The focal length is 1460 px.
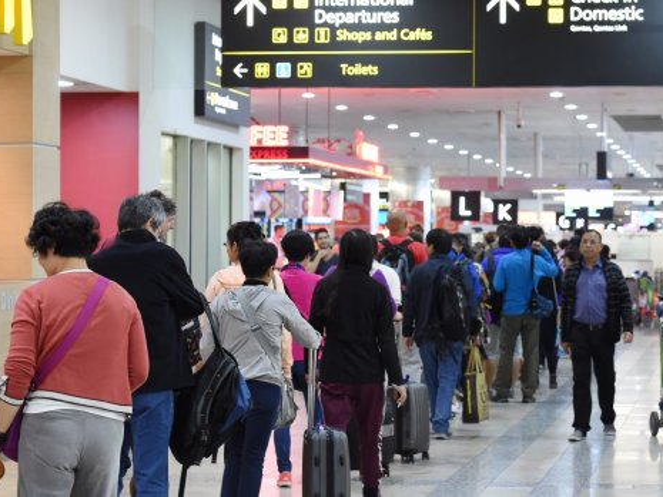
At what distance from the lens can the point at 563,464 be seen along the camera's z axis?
10098mm

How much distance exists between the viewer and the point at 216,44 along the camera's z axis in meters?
14.8

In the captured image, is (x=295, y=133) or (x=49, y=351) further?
(x=295, y=133)

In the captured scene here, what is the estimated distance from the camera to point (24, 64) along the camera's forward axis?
10451 mm

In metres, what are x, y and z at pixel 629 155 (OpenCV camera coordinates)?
(8.57, -2.66, 41.82)

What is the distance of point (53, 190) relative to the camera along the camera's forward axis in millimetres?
10739

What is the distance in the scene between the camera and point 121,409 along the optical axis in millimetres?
5103

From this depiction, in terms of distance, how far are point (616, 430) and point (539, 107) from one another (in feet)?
56.0

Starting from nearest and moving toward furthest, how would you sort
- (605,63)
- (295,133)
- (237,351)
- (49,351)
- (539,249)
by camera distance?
(49,351) < (237,351) < (605,63) < (539,249) < (295,133)

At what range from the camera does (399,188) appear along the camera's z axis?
48.9 meters

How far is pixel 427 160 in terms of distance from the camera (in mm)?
45430

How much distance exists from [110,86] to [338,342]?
17.5 feet

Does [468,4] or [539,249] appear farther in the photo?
[539,249]

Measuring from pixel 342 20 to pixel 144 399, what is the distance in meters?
6.24

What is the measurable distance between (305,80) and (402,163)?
114 ft

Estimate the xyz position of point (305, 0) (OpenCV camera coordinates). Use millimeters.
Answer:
(-209, -2018, 11836)

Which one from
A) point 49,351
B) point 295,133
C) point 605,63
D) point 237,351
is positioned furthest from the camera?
point 295,133

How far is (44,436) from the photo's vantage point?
495 centimetres

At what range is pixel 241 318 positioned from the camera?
23.2 ft

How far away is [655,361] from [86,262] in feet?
48.8

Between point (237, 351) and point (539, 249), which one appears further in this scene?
point (539, 249)

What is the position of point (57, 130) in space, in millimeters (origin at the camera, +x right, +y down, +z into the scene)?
(-2025, -875, 10771)

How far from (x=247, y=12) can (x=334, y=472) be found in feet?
18.1
